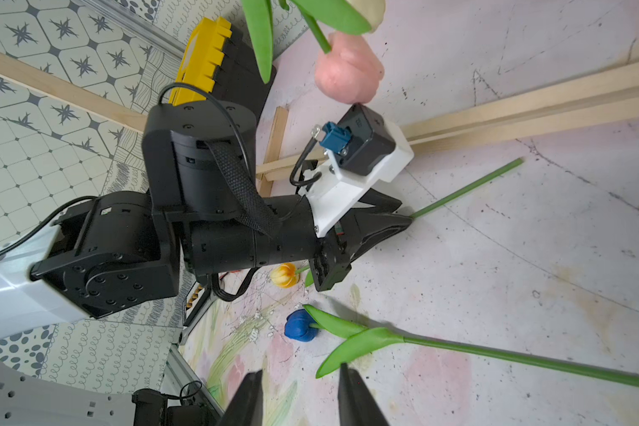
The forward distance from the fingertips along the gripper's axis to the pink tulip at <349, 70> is 16 centimeters.
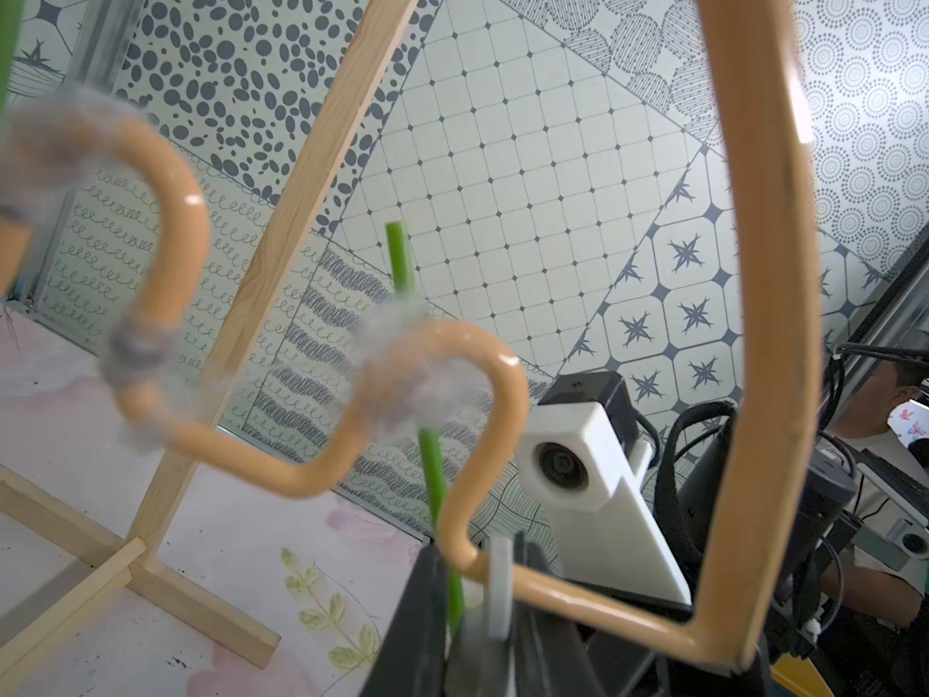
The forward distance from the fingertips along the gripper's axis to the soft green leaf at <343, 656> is 18 centimeters.
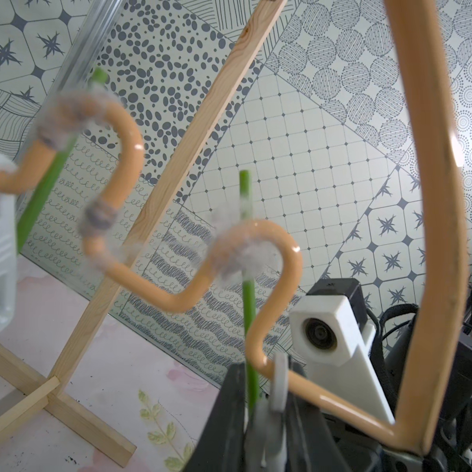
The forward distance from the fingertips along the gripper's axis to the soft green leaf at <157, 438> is 17 centimeters.
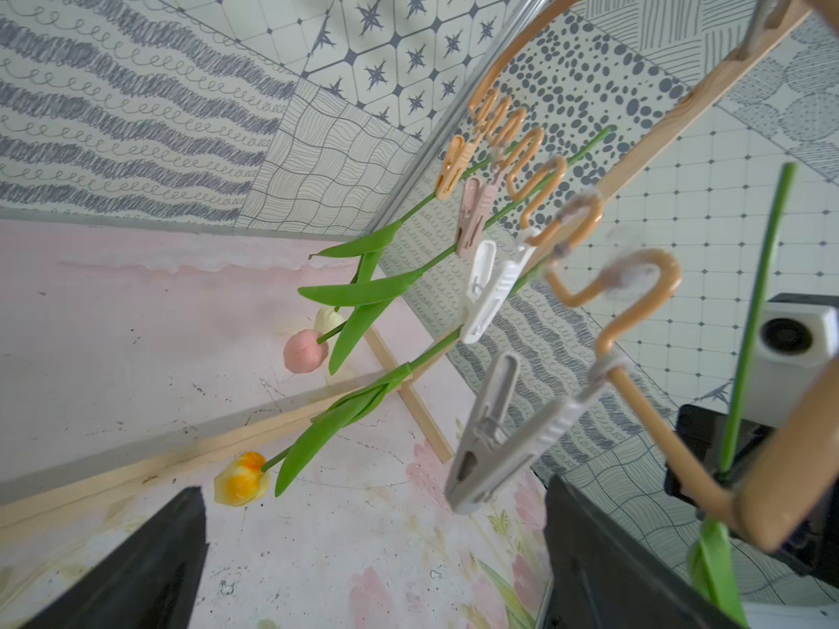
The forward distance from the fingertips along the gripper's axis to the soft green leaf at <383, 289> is 20 centimeters.
